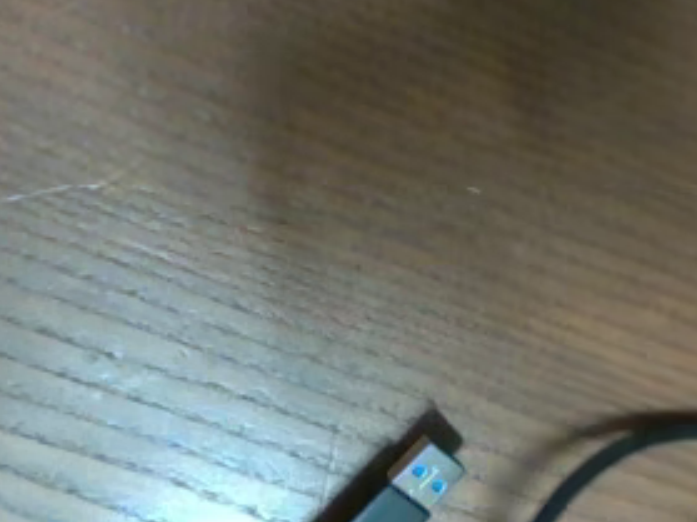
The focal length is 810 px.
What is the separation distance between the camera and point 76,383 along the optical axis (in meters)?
0.165

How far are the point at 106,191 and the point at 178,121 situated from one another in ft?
0.063

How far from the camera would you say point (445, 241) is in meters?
0.166

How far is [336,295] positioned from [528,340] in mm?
42

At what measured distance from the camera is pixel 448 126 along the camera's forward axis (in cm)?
16.3

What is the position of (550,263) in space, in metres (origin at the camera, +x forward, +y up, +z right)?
(0.168, -0.001, 0.043)

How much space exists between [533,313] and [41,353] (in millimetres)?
100

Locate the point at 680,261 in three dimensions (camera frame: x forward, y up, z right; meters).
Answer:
(0.170, 0.000, 0.072)

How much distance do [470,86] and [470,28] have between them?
1.1 cm

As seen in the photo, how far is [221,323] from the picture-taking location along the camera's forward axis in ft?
0.544

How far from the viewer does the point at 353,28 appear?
160 mm

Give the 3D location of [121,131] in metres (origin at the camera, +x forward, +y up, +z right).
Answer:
(0.160, 0.024, -0.042)

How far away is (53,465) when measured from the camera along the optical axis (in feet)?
0.548

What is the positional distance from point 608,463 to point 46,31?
143 mm

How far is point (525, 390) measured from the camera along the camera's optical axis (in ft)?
0.563

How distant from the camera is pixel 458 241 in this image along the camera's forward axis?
0.167 metres

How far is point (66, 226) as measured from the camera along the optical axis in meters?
0.161

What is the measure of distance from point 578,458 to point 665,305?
0.039 meters
